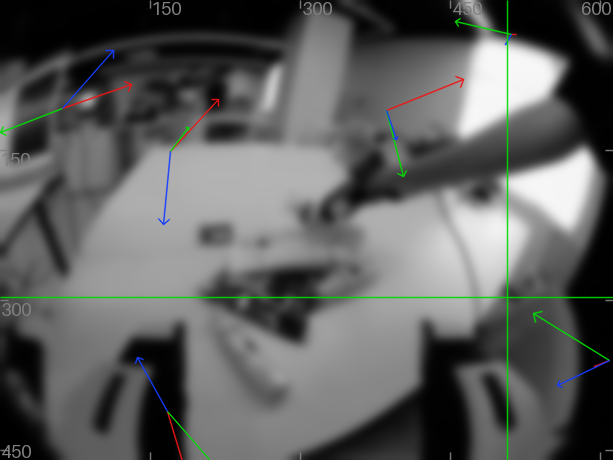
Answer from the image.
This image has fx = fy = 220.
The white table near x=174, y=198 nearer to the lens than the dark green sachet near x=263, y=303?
no

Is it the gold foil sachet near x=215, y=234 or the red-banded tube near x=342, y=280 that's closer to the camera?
the red-banded tube

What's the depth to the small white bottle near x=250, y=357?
approximately 17.6 cm

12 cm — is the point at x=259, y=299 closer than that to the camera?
no

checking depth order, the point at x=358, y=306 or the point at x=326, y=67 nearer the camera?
the point at x=358, y=306

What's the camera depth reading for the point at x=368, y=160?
approximately 30.4 cm

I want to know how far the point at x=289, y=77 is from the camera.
approximately 247.2 cm

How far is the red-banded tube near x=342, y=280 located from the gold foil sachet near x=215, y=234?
approximately 23.5 cm

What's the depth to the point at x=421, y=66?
approximately 206.7 cm

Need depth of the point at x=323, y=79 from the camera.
approximately 251.3 cm

